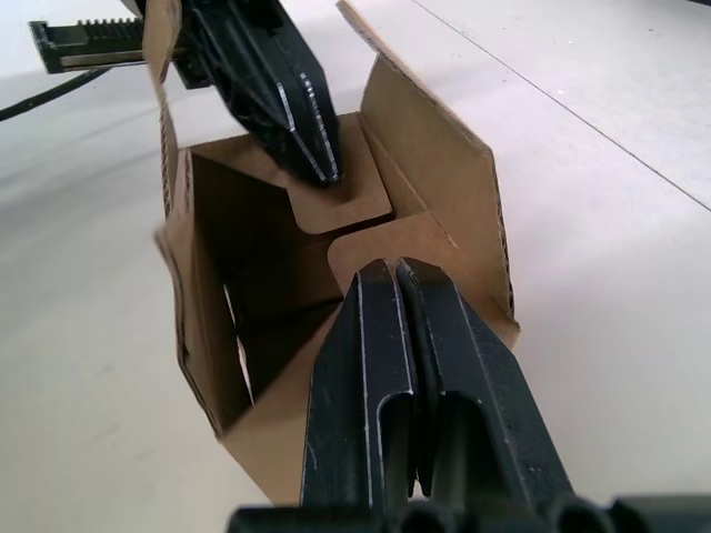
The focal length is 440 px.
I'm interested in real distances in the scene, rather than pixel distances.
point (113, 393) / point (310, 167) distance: 11.9 cm
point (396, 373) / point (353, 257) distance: 5.9 cm
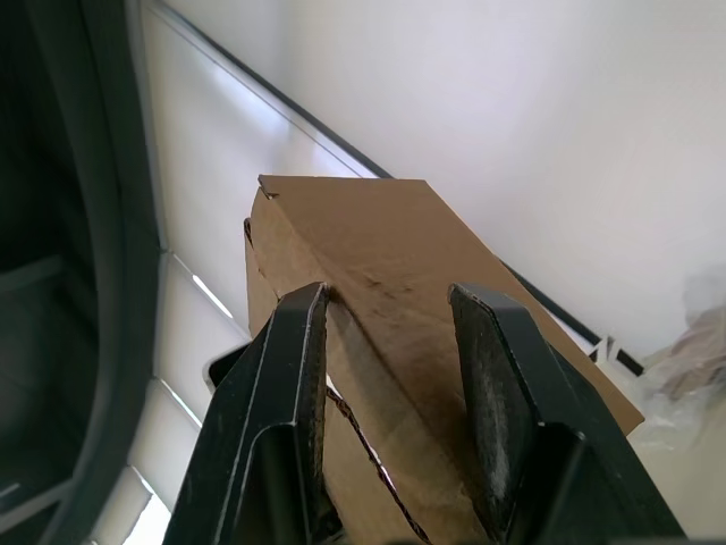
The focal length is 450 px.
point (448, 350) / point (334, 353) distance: 2.9 cm
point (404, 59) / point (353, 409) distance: 80.1 cm
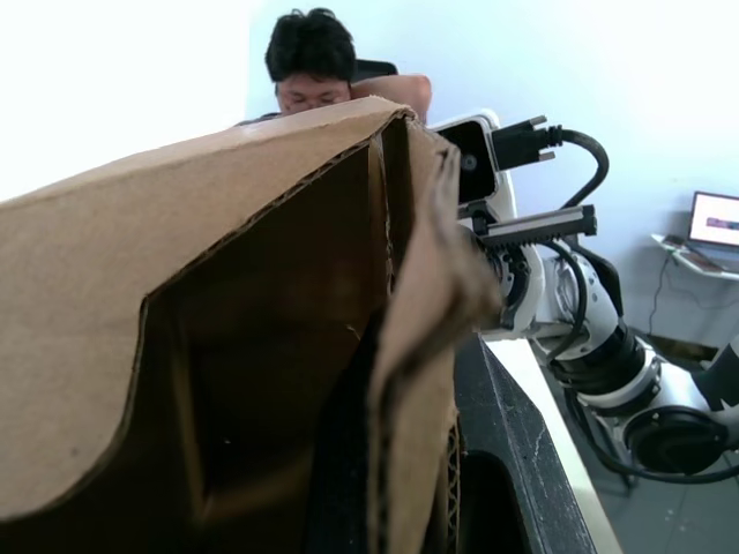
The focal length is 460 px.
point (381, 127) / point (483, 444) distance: 4.8 cm
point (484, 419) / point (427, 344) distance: 1.6 cm
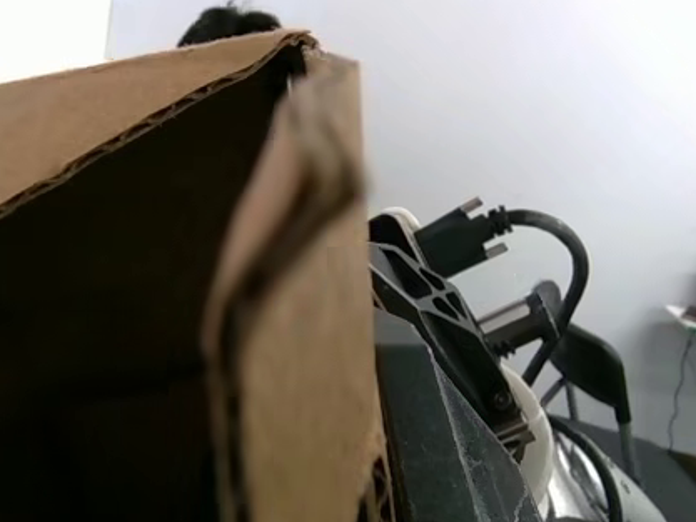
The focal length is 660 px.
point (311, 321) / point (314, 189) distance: 1.3 cm
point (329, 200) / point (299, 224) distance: 0.5 cm
